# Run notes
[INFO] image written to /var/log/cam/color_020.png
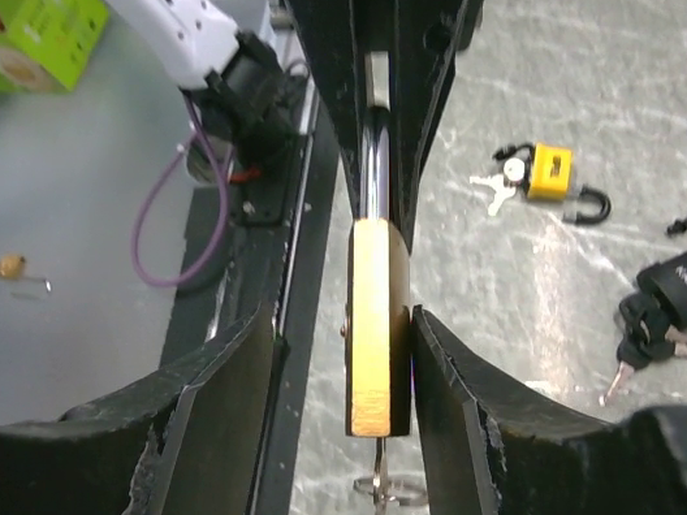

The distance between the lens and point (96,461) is 5 centimetres.
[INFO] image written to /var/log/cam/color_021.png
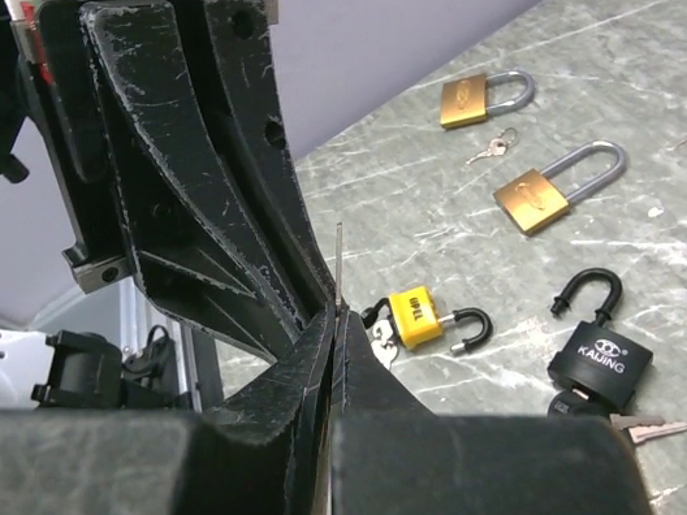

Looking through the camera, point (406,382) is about 44 centimetres away.
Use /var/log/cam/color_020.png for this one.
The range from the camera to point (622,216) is 46 centimetres.
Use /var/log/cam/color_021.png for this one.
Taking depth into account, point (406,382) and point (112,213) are 32 centimetres apart.
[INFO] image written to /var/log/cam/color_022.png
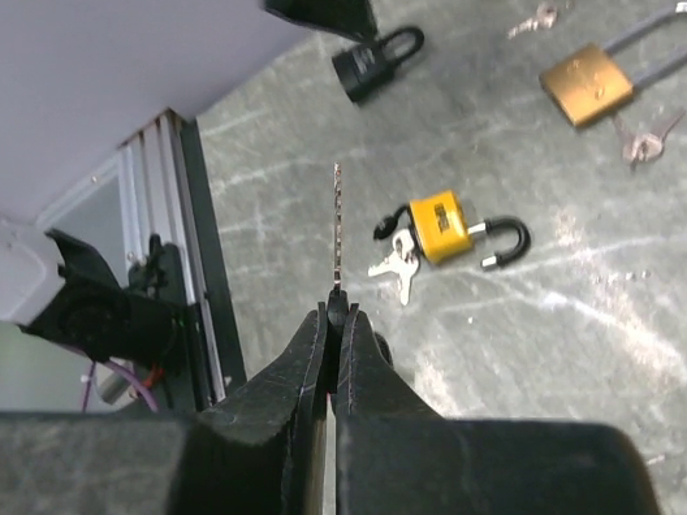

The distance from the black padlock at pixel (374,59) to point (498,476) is 49 centimetres.
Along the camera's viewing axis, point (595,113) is 36 centimetres out.
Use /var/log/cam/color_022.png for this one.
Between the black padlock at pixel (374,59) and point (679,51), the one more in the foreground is point (679,51).
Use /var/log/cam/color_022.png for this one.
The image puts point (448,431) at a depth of 3 centimetres.
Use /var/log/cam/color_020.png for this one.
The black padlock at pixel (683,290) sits 40 centimetres from the camera.
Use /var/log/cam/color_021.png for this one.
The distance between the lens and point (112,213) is 18 centimetres.
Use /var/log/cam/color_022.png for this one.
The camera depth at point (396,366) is 39 centimetres.
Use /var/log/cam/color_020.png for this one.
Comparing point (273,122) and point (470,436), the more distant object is point (273,122).
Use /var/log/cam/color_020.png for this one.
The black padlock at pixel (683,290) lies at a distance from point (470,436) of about 42 centimetres.
